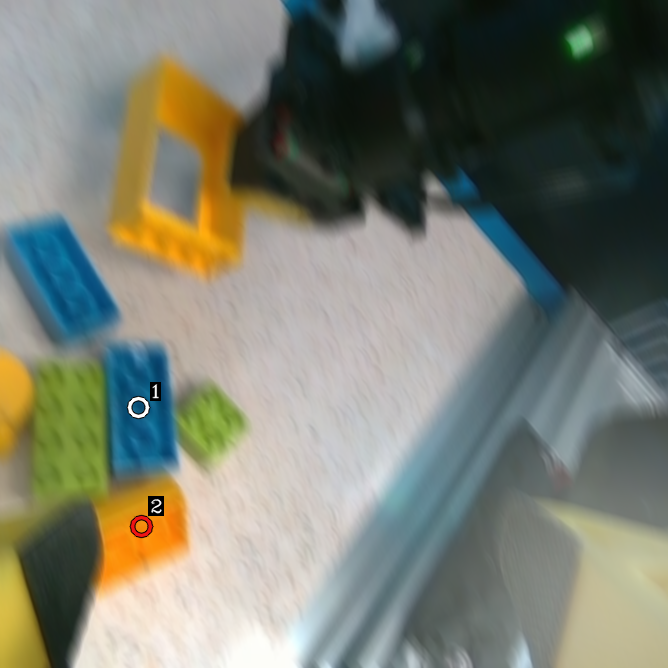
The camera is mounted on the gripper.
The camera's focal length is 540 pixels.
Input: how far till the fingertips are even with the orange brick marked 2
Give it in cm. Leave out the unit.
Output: 10.5
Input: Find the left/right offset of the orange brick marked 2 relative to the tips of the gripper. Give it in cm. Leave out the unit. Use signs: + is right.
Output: -7.0
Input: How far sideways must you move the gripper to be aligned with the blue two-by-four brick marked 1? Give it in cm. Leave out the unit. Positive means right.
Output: -8.3
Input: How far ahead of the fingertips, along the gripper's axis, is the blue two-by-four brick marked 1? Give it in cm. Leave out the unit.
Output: 15.8
